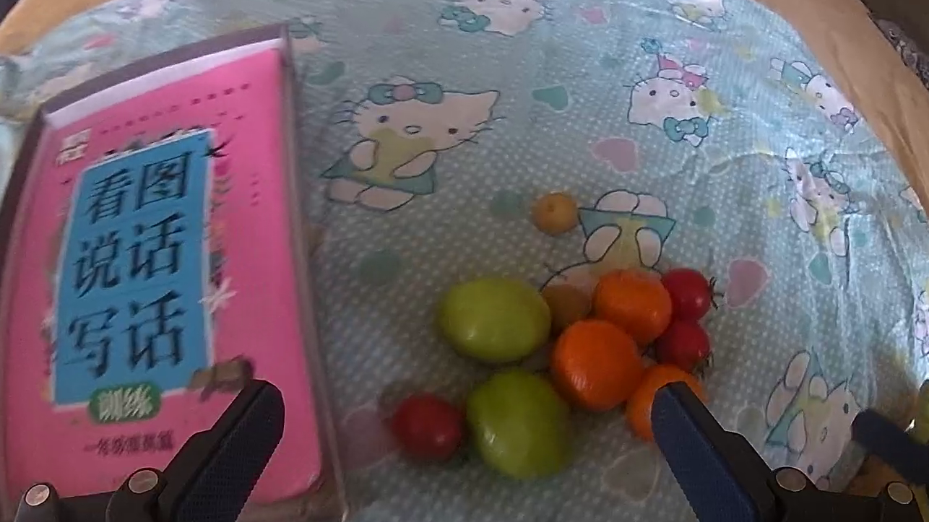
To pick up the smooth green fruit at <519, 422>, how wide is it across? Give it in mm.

About 42 mm, judging by the image.

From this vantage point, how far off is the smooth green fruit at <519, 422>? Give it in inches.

Looks like 6.7 in.

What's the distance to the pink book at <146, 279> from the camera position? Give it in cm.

Somewhere near 19.3 cm.

